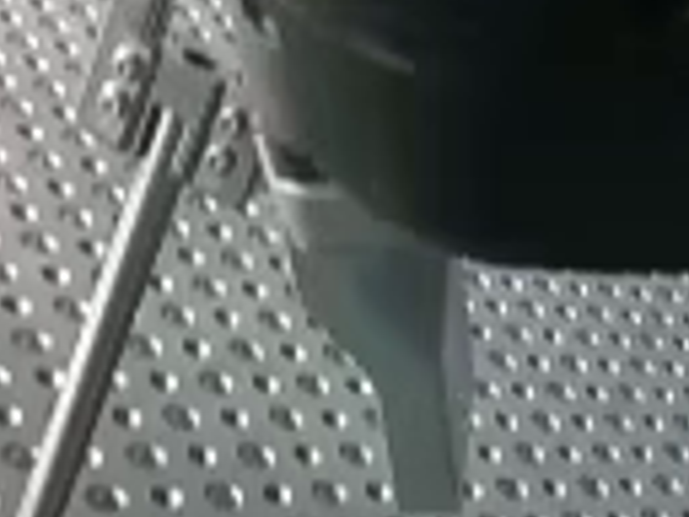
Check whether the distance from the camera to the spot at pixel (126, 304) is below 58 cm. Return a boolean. true
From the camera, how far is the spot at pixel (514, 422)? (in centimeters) 46.4
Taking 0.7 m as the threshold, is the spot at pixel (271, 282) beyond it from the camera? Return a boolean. false
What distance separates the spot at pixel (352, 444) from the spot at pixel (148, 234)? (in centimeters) 14.4
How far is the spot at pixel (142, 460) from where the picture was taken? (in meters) 0.396
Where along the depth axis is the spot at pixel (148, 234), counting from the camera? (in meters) 0.295
